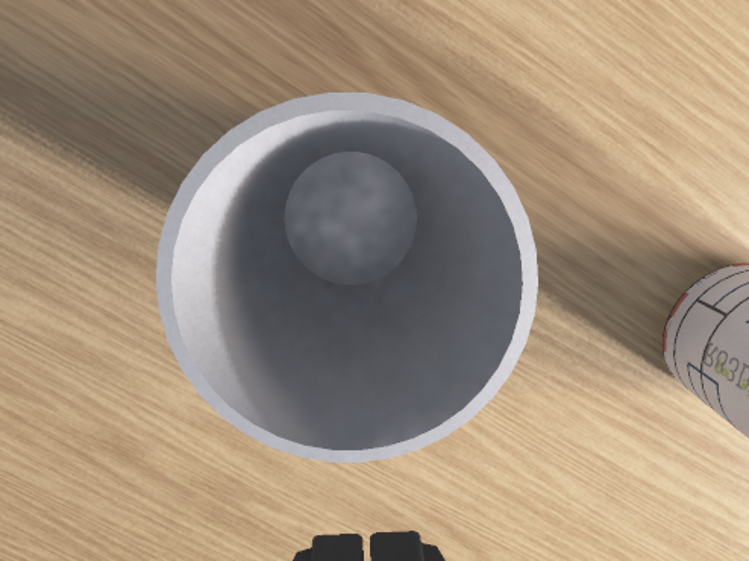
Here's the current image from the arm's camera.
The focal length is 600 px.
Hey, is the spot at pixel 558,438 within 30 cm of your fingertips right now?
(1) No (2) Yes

2

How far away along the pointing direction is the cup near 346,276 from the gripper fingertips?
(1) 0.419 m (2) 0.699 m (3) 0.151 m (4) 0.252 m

3

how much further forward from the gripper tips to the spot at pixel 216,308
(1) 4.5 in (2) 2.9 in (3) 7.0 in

2

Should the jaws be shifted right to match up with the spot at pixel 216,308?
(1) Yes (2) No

2

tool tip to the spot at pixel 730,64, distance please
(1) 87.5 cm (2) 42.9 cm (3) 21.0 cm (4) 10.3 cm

3

